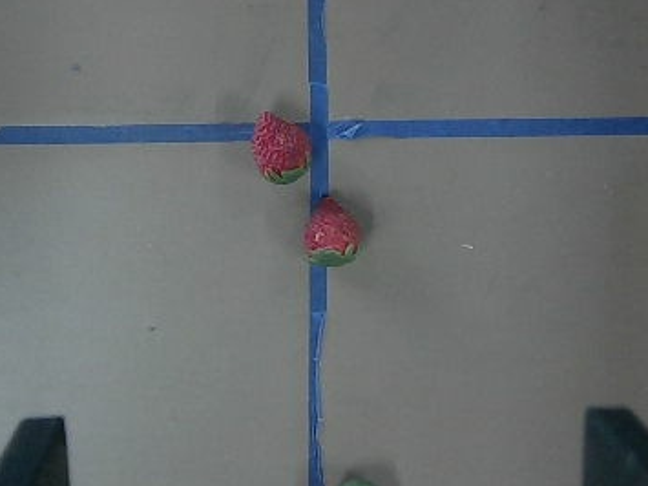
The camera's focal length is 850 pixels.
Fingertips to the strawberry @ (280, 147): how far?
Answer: The fingertips are 27.7 centimetres from the strawberry @ (280, 147).
